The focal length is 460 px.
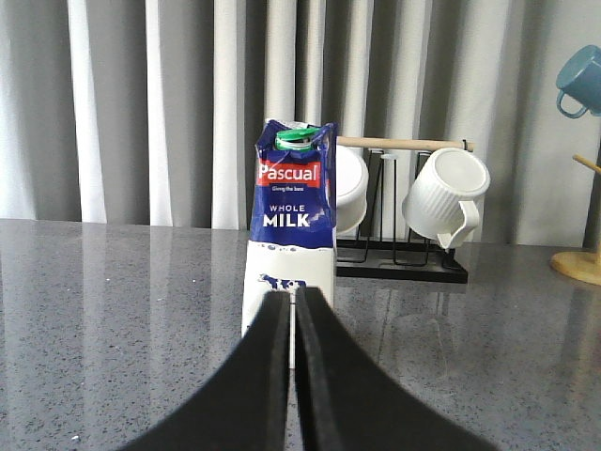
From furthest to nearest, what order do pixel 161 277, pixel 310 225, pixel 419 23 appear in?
pixel 419 23 → pixel 161 277 → pixel 310 225

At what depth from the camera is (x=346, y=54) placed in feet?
2.339

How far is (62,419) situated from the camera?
31.2 cm

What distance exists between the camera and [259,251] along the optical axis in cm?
34.6

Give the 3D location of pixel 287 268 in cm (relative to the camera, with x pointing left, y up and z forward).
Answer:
(1.0, -4.7, 34.2)

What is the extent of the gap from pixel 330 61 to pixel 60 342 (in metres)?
0.537

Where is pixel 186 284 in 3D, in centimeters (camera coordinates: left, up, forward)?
(13.5, -9.3, 54.3)

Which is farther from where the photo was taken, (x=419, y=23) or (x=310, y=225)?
(x=419, y=23)

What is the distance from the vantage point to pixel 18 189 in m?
0.787

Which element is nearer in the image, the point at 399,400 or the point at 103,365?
the point at 399,400

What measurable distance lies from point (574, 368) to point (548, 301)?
161 millimetres

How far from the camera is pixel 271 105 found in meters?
0.725

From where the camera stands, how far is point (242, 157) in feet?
2.477

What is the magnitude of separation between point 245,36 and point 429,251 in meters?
0.432

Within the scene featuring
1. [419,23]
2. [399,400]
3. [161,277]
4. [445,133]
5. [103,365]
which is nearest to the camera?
[399,400]

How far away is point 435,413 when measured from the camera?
0.065 meters

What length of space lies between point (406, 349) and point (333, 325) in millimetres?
353

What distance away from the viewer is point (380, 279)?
589mm

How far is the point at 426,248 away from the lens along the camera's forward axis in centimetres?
61.2

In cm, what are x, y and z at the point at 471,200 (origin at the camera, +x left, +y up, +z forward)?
(-19.6, 0.5, 53.2)

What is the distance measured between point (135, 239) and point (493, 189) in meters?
0.586

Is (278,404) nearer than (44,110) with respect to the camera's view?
Yes

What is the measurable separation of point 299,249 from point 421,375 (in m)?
0.151
